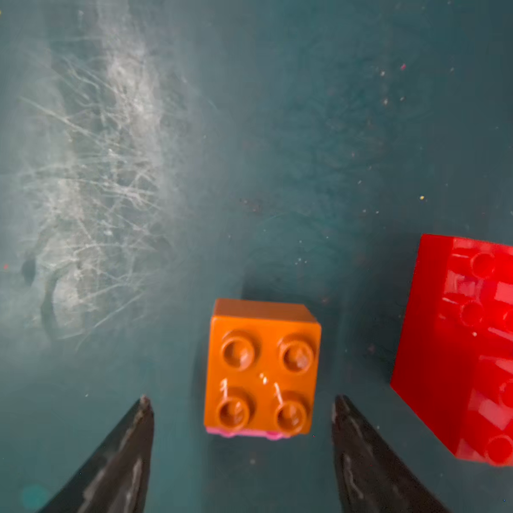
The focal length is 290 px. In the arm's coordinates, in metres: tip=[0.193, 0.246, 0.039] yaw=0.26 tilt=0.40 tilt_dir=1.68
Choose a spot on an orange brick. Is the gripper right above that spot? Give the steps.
Orange brick: pixel (264, 340)
Going straight down, the gripper lands at: (236, 415)
Error right in the picture ≈ 0.007 m
Error up in the picture ≈ 0.027 m
Picture right, in the arm's axes = (cos(yaw), sin(yaw)) = (cos(0.26), sin(0.26)) = (0.966, 0.257)
Picture up, in the arm's axes = (-sin(yaw), cos(yaw)) = (-0.257, 0.966)
Move = error right * picture right + error up * picture up = 0.007 * (0.966, 0.257) + 0.027 * (-0.257, 0.966) = (0.000, 0.028) m
New position = tip + move = (0.193, 0.246) + (0.000, 0.028) = (0.193, 0.274) m
Distance to move = sqrt(0.000^2 + 0.028^2) = 0.028 m
Lined up (within 0.02 m)? 0.028 >= 0.02, so no
